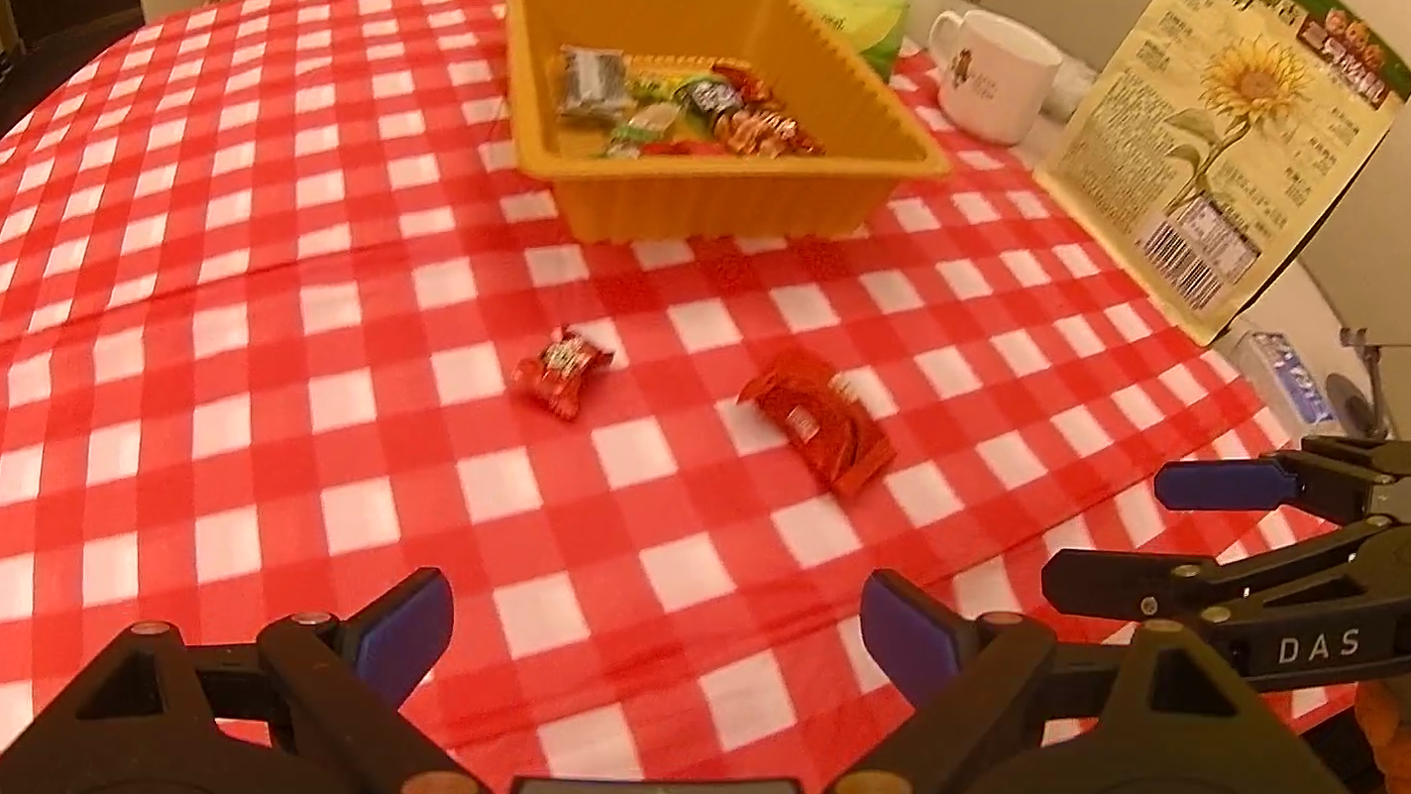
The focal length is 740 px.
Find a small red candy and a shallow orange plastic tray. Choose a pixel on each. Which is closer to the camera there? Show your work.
Small red candy: at (553, 378), depth ≈ 29.6 cm
Shallow orange plastic tray: at (663, 20), depth ≈ 49.6 cm
Depths: 29.6 < 49.6
Answer: small red candy
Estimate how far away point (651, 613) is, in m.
0.25
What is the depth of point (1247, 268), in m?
0.36
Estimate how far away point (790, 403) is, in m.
0.30
